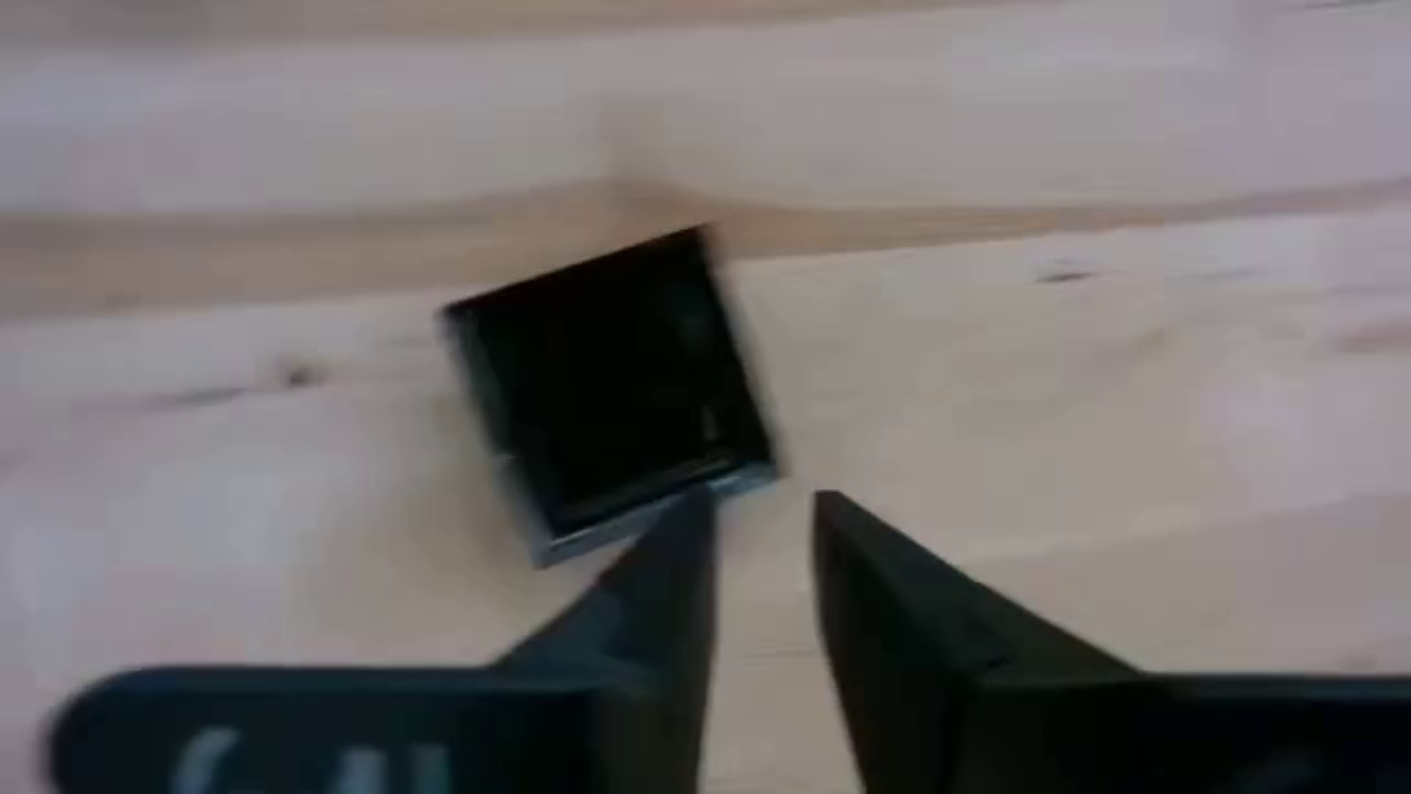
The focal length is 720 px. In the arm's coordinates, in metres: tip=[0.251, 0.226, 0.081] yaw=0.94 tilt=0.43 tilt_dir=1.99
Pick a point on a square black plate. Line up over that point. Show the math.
Square black plate: pixel (611, 387)
Where the gripper would land: (682, 482)
Offset right in the image: about -0.019 m
Offset up in the image: about 0.026 m
Image right, in the arm's axes = (cos(yaw), sin(yaw)) = (cos(0.94), sin(0.94)) = (0.590, 0.808)
Image up, in the arm's axes = (-sin(yaw), cos(yaw)) = (-0.808, 0.590)
Move = offset right * image right + offset up * image up = -0.019 * (0.590, 0.808) + 0.026 * (-0.808, 0.590) = (-0.032, 0.000) m
New position = tip + move = (0.251, 0.226) + (-0.032, 0.000) = (0.219, 0.226) m
Distance to move = sqrt((-0.032)^2 + 0.000^2) = 0.032 m
Lined up already (within 0.02 m)? 0.032 >= 0.02, so no
